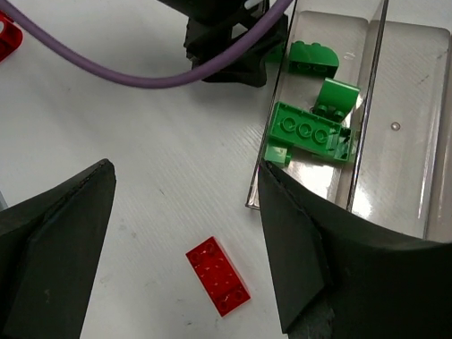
* **the dark green lego located at (x=314, y=59) left/right of gripper:** Right.
